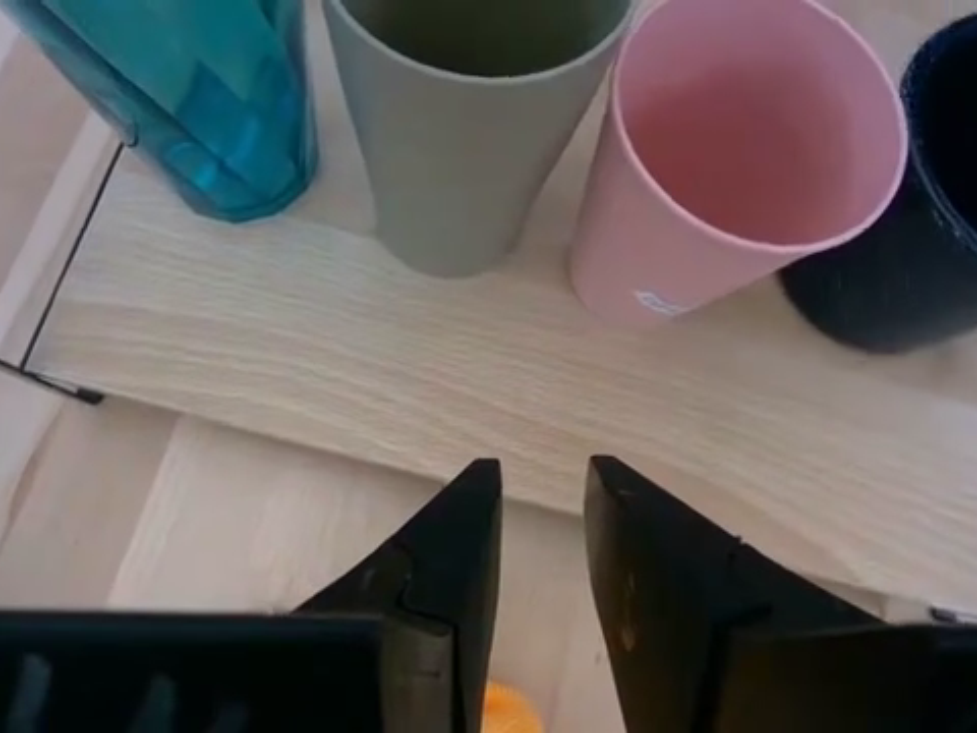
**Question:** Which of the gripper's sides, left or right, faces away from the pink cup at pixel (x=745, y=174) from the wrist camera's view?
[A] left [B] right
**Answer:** A

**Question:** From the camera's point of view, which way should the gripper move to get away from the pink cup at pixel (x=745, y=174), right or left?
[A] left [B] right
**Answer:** A

